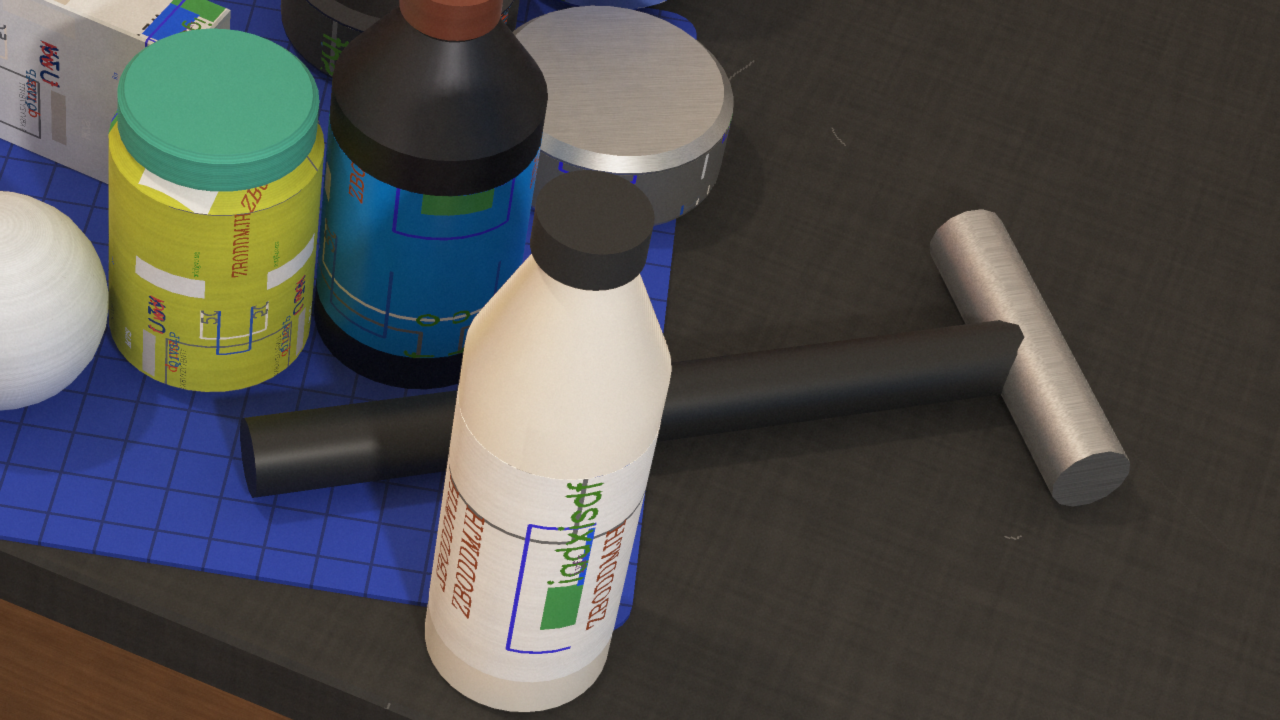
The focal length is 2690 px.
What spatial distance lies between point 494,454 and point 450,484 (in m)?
0.035

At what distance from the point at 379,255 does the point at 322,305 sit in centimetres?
4.8

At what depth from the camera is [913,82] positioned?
39.48 inches

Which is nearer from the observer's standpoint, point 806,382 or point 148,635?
point 148,635

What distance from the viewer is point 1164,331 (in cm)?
93.2

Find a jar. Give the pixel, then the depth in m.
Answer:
[213,209], 0.783 m

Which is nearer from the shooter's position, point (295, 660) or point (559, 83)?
point (295, 660)

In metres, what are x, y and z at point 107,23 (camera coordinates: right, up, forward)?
(-0.169, 0.107, 0.852)

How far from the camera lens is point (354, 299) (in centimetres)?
84.0

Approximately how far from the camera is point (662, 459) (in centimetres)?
85.9

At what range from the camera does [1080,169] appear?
0.983 m

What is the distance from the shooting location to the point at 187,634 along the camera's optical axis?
0.793 metres

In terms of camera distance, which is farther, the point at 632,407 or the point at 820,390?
the point at 820,390

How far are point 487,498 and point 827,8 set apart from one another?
14.44 inches

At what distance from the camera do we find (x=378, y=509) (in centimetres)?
82.6

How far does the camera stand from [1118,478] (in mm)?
864

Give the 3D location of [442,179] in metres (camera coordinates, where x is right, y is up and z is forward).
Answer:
(-0.058, 0.053, 0.794)

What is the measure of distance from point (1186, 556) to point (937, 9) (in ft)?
0.881
